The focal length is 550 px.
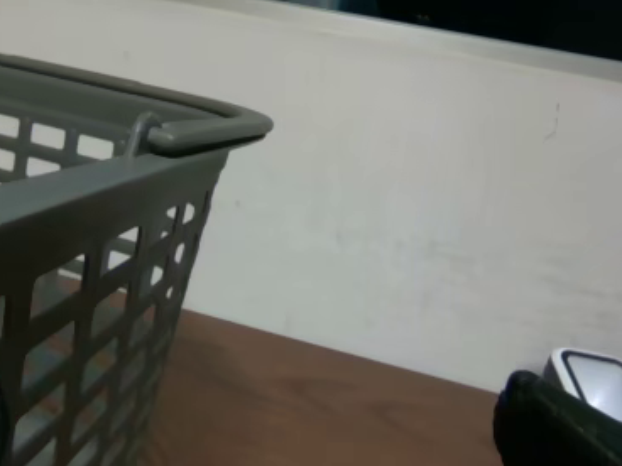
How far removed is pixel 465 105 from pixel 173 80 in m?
0.317

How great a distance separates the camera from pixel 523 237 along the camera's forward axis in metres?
0.610

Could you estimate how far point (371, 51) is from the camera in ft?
1.885

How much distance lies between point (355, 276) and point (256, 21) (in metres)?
0.304

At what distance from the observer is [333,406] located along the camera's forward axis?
0.552 metres

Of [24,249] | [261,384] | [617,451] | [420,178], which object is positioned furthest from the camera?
[420,178]

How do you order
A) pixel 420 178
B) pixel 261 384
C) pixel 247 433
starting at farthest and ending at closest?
1. pixel 420 178
2. pixel 261 384
3. pixel 247 433

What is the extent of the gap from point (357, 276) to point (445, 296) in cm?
9.9

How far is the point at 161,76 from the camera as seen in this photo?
60.2 cm

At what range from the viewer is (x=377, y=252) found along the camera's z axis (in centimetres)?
63.1

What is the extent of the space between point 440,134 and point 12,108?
417mm

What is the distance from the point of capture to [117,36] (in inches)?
23.40

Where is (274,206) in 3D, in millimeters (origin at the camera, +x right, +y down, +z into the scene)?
(-43, -30, 630)

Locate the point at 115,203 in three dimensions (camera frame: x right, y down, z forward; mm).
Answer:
(-49, -7, 133)

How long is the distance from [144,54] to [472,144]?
371 millimetres

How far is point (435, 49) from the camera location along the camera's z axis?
0.573 m

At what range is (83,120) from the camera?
32.6 centimetres

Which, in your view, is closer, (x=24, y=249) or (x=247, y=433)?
(x=24, y=249)

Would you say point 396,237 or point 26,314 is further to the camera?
point 396,237

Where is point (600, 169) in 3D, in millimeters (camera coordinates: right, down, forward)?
(290, -65, 584)

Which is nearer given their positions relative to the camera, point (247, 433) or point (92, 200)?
point (92, 200)

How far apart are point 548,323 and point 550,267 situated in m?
0.064

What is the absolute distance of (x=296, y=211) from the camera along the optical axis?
0.629 m
